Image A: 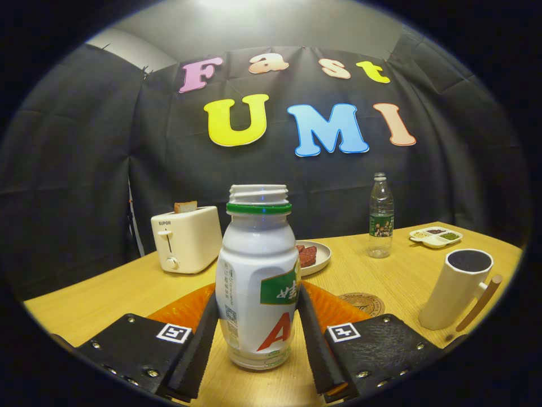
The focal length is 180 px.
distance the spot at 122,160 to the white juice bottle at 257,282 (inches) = 39
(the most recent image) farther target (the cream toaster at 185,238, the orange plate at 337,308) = cream toaster
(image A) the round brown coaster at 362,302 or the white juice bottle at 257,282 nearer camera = white juice bottle
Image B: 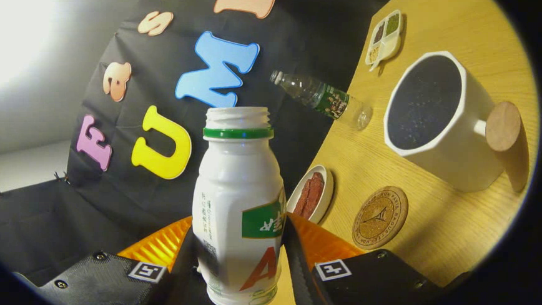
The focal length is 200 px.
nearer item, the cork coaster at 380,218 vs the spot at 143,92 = cork coaster at 380,218
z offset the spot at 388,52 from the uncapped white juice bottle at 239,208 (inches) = 10
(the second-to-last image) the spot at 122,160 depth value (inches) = 27
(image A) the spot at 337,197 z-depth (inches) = 29
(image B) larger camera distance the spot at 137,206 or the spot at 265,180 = spot at 137,206
